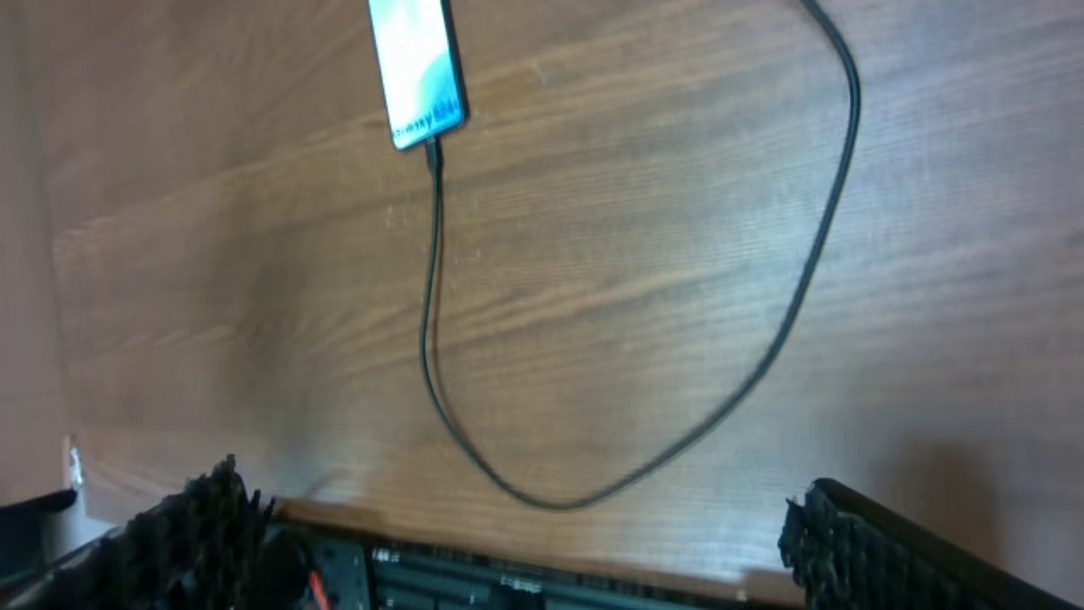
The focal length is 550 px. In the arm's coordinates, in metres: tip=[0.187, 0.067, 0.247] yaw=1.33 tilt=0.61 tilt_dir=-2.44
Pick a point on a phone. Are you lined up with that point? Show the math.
Phone: at (415, 61)
Going straight down, the gripper lands at: (756, 330)
Error right in the image: about -0.254 m
Error up in the image: about 0.192 m
Image right, in the arm's axes = (cos(yaw), sin(yaw)) = (cos(1.33), sin(1.33)) = (0.238, 0.971)
Image up, in the arm's axes = (-sin(yaw), cos(yaw)) = (-0.971, 0.238)
Move = error right * image right + error up * image up = -0.254 * (0.238, 0.971) + 0.192 * (-0.971, 0.238) = (-0.247, -0.201) m
New position = tip + move = (0.187, 0.067) + (-0.247, -0.201) = (-0.060, -0.134) m
Length of the move = sqrt((-0.247)^2 + (-0.201)^2) = 0.318 m
Lined up (within 0.02 m)? 0.318 >= 0.02, so no
